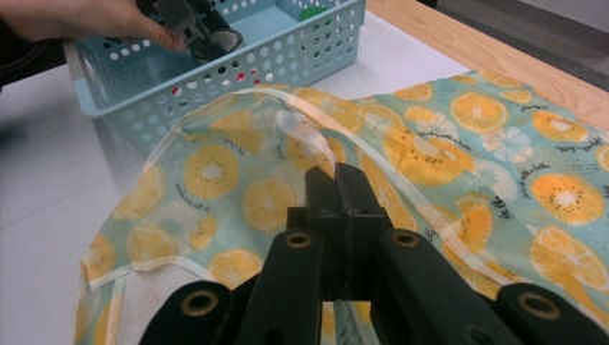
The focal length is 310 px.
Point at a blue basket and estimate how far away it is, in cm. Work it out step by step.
Location: (308, 46)
Endpoints: (80, 107), (359, 27)
Size in pixels = sqrt((359 - 80)^2 + (107 - 27)^2) = 290 px
Actual size ≈ 27.8 cm
Depth = focal length * actual size / size in pixels = 310 * 27.8 / 290 = 29.7 cm
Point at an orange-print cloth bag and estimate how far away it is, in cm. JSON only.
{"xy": [483, 161], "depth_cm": 27.7}
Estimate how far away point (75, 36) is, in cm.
32.3
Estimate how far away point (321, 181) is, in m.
0.110
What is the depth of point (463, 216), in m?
0.241
